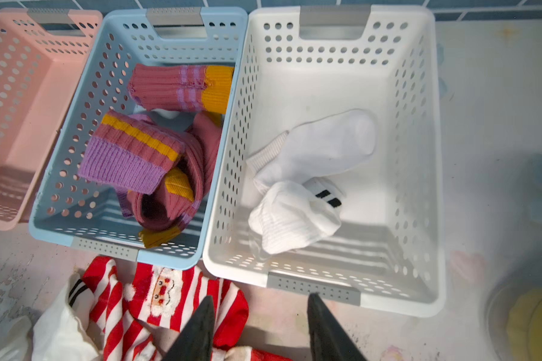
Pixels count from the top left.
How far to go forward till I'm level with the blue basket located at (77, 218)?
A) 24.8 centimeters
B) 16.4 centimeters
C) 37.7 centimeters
B) 16.4 centimeters
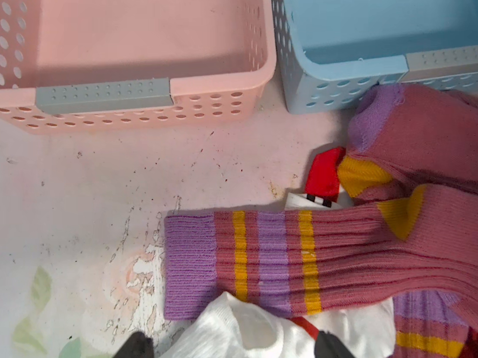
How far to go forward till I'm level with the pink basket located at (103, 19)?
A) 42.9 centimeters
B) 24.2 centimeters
B) 24.2 centimeters
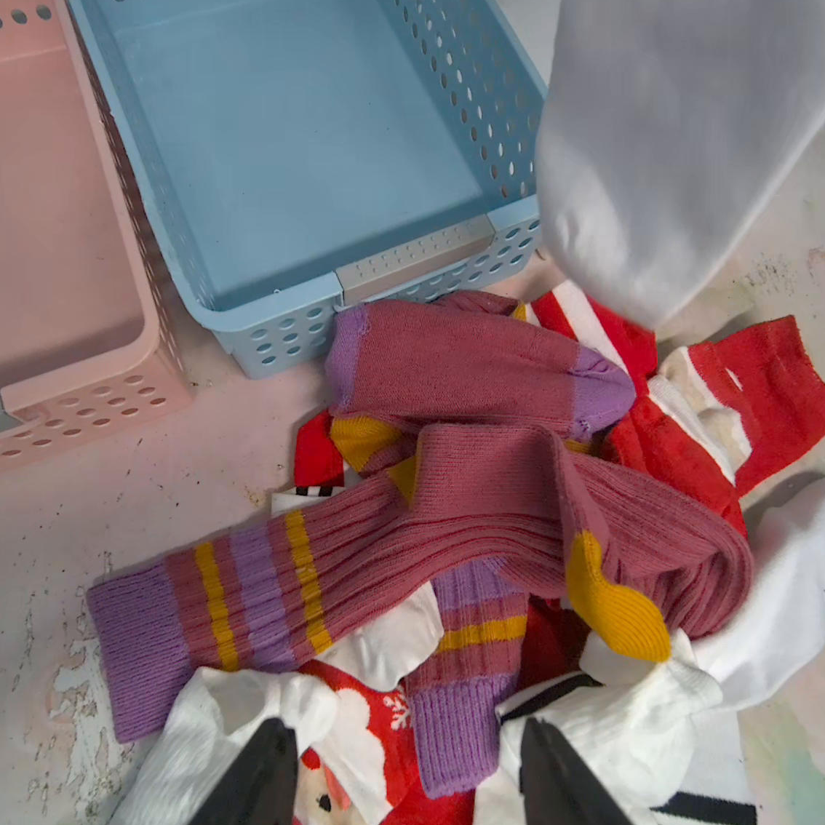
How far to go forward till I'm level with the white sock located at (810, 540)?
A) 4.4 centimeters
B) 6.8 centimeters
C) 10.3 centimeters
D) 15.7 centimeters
D) 15.7 centimeters
